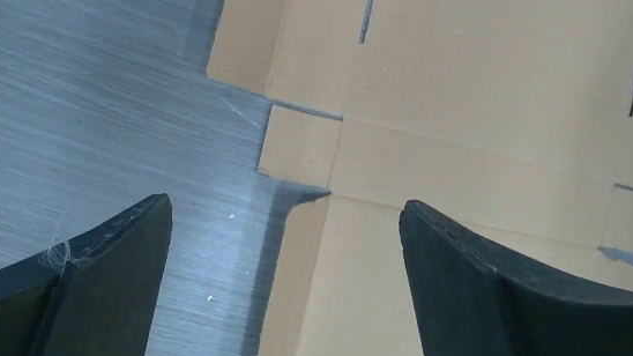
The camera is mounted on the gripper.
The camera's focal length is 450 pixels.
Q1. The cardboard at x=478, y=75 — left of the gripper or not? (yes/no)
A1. No

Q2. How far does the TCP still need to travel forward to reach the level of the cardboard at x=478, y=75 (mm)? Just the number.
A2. 204

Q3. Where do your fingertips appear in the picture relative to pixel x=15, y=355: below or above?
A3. Above

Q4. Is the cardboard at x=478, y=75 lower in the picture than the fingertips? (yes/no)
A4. No

